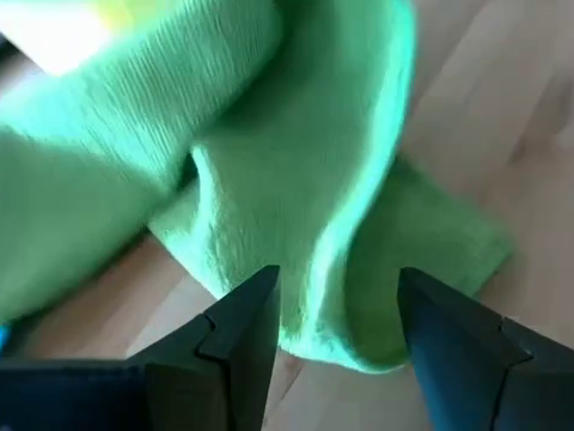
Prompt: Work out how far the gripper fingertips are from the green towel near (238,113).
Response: 10.1 centimetres

